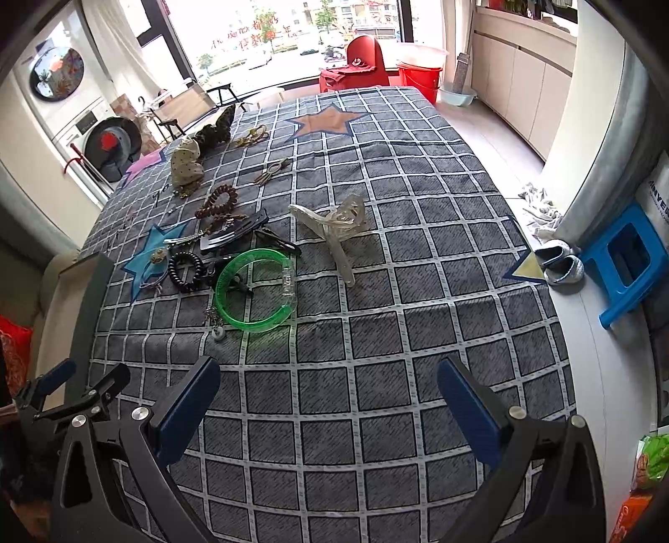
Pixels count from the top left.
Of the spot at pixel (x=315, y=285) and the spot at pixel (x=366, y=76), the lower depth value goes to the spot at pixel (x=315, y=285).
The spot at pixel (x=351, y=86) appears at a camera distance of 120.1 centimetres.
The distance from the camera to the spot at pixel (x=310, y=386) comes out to 18.0 centimetres.
